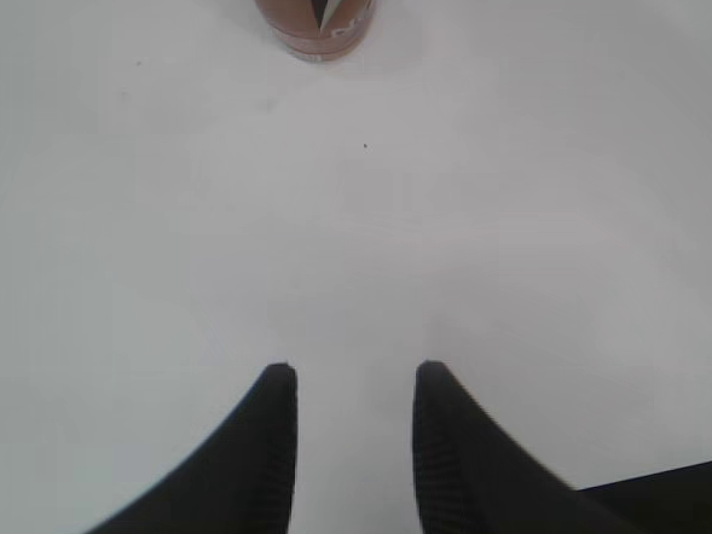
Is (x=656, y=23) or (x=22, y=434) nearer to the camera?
(x=656, y=23)

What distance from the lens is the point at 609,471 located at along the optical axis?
0.369 meters

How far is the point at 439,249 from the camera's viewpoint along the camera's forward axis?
0.348 meters

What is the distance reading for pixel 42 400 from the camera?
1.202ft

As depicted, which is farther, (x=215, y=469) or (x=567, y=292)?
(x=567, y=292)

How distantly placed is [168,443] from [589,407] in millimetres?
256

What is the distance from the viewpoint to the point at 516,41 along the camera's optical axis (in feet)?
1.082

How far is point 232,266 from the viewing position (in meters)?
0.352

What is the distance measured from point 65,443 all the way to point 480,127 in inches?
12.39

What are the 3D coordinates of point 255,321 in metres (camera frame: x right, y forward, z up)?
(-0.060, 0.357, -0.033)

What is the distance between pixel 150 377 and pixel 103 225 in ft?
0.315

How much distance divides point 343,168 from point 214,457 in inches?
10.69

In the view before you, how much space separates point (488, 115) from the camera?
0.336 meters

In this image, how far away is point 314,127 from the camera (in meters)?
0.339

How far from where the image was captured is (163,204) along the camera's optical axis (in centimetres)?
34.7

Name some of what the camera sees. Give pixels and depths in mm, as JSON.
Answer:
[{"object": "coffee bottle", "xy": [313, 15], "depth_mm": 246}]

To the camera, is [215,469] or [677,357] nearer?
[215,469]

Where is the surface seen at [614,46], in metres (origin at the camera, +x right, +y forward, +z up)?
(0.143, 0.330, 0.122)
